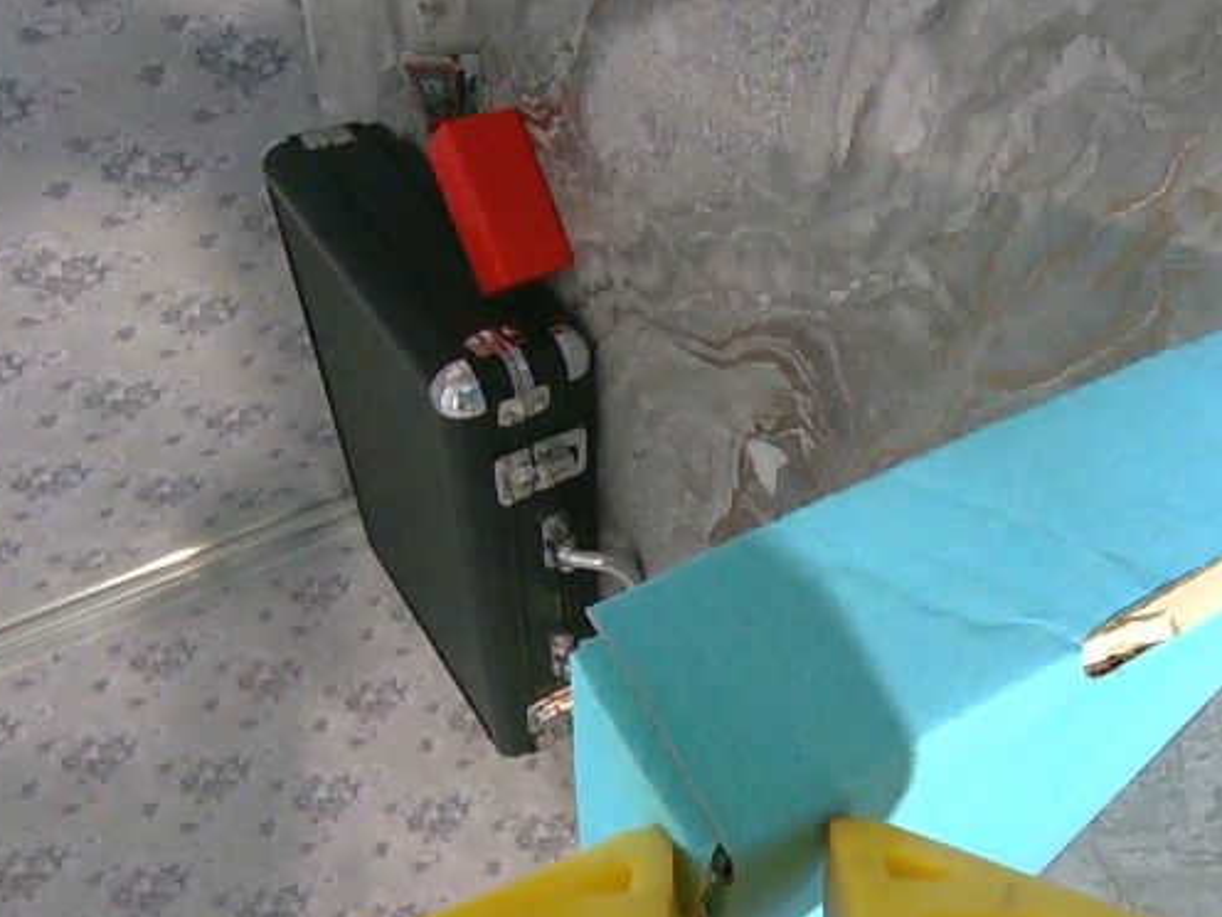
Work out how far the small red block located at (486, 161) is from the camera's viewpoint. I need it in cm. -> 34.9 centimeters
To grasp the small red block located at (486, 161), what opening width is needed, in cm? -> 3.7 centimeters
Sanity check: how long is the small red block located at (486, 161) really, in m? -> 0.060 meters
